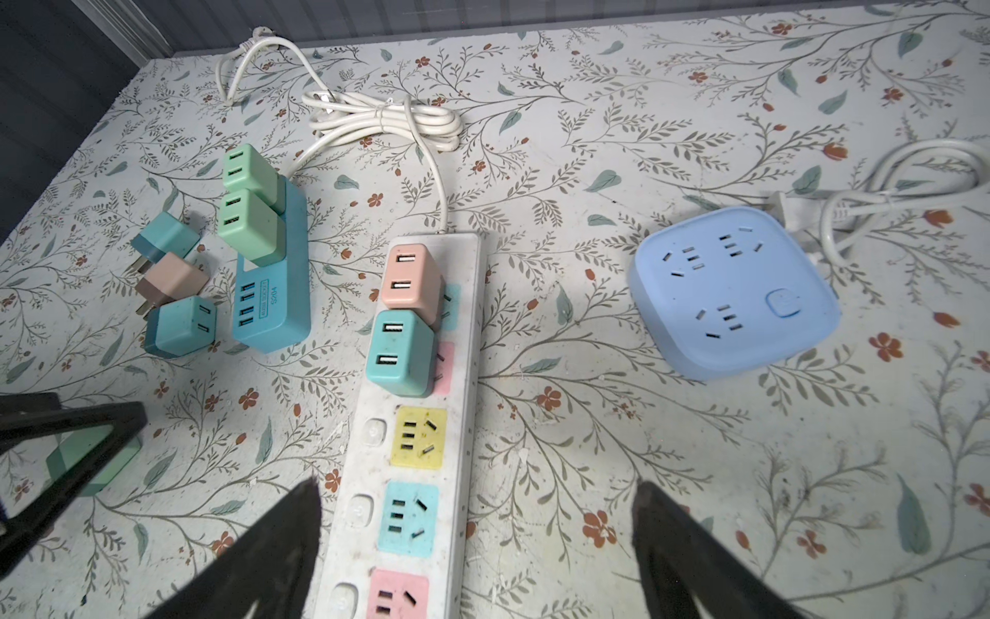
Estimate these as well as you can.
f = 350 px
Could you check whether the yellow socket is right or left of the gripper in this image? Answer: left
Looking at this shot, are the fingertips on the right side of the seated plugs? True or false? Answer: true
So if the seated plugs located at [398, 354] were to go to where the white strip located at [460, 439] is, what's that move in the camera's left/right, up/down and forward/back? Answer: right 0.034 m, down 0.052 m, forward 0.021 m
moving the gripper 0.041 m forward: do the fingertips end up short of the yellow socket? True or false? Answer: true
